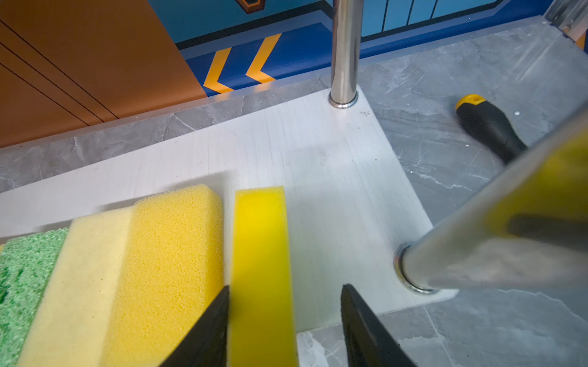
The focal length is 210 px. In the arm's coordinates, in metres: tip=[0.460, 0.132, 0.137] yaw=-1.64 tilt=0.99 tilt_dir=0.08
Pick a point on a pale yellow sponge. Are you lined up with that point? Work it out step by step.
Pale yellow sponge: at (170, 283)
Spot straight below the gripper: (284, 295)
Offset right in the picture ≈ -0.088 m
Offset up in the picture ≈ 0.008 m
Picture right, in the arm's axes = (cos(yaw), sin(yaw)) = (cos(-1.64), sin(-1.64)) = (-0.069, -0.998)
Picture up, in the arm's axes = (-sin(yaw), cos(yaw)) = (0.998, -0.069)
Move = offset right × picture right + offset up × picture up = -0.088 × (-0.069, -0.998) + 0.008 × (0.998, -0.069) = (0.014, 0.087) m
Target = tip + move = (0.460, 0.132) + (0.014, 0.087) = (0.474, 0.219) m
Length of the move = √(0.014² + 0.087²) = 0.088 m
Lined up (within 0.02 m)? 0.088 ≥ 0.02, so no
